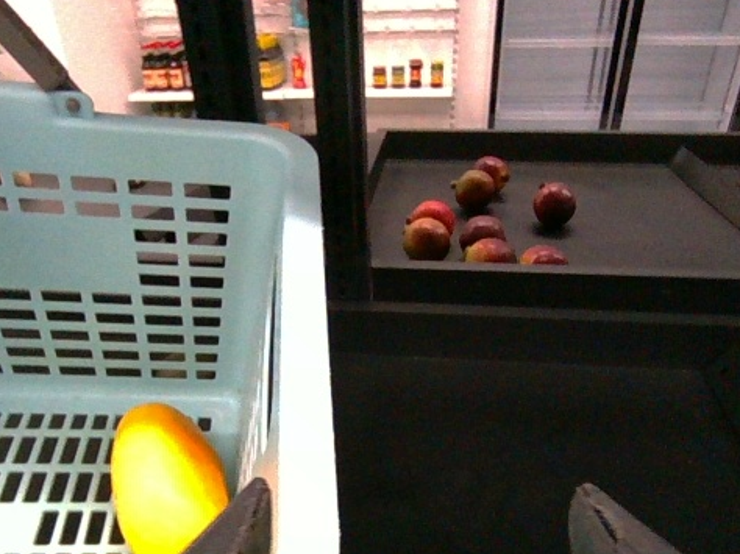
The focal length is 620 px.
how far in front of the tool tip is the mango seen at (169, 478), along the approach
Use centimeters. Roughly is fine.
Close to 18 cm.
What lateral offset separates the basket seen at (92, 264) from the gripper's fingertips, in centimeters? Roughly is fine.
Looks like 17 cm to the left.
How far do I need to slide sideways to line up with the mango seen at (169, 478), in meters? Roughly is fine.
That's 0.11 m to the left.
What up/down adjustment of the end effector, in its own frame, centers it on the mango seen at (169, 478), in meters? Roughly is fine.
The gripper should go 0.15 m down.
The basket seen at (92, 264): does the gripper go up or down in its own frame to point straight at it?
Move the gripper down.
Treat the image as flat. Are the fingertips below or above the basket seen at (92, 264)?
The fingertips appear below the basket seen at (92, 264) in the image.
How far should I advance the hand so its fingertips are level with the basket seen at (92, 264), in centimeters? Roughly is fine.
Roughly 27 cm.
